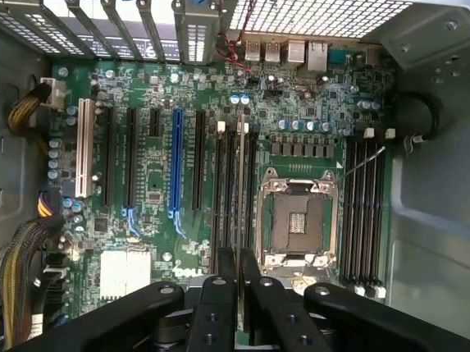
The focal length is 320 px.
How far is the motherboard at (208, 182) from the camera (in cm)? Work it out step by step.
Real size ≈ 26.9 cm
Opposite edges: (50, 189), (343, 177)
Apparent size = √((343 - 50)² + (189 - 177)²) = 293 px
Distance = focal length × real size / apparent size = 320 × 26.9 / 293 = 29.4 cm
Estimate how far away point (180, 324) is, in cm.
9.6
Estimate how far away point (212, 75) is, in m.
0.30
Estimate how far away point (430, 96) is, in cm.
26.2
